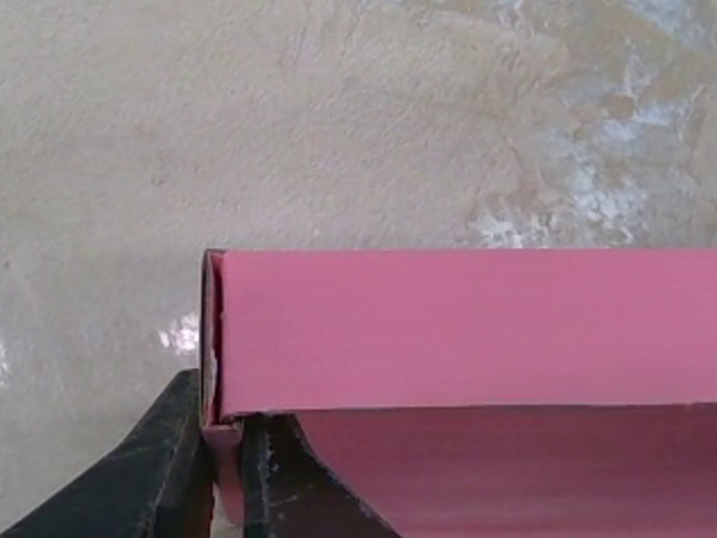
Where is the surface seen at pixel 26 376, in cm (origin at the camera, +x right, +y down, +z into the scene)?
(-7.0, 2.3, 18.0)

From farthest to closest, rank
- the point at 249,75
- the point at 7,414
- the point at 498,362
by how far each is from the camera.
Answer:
the point at 249,75 → the point at 7,414 → the point at 498,362

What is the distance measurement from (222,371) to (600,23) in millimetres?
159

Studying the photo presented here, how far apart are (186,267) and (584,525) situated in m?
0.101

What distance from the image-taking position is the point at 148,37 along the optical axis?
0.662 ft

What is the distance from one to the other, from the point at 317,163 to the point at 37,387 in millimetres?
79

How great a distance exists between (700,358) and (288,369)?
0.168 feet

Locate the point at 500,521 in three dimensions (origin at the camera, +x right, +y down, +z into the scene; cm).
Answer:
(2.9, 5.2, 18.7)

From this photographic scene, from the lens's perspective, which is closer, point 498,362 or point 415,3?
point 498,362

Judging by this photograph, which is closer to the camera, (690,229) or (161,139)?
(161,139)

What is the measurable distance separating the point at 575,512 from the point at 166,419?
10.4cm

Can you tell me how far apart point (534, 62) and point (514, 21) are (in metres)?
0.012

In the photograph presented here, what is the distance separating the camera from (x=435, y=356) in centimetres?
11.2

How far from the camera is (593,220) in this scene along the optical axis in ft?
0.700

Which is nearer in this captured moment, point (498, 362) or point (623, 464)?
point (498, 362)

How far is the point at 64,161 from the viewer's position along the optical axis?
19.1 cm

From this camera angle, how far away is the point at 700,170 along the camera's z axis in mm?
222

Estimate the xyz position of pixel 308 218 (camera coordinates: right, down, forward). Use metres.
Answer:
(-0.012, -0.012, 0.200)

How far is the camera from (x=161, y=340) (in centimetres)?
18.7

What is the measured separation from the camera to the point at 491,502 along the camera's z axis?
186 mm

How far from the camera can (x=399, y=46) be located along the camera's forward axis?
214 mm

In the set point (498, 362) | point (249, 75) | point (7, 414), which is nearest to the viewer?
point (498, 362)

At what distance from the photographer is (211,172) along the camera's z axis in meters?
0.198
